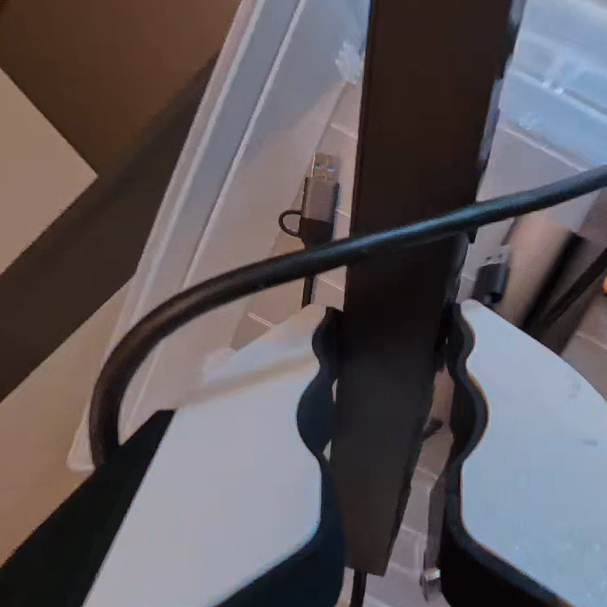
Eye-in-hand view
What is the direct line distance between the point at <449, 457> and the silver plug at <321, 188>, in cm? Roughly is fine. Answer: 15
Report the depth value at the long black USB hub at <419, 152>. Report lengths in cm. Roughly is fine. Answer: 10
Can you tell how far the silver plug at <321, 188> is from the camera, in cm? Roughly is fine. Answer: 28
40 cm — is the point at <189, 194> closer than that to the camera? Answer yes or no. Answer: yes
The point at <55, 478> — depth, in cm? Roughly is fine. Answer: 34
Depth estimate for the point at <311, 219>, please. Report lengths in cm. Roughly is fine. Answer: 28
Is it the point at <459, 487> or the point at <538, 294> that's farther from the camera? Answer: point at <538, 294>
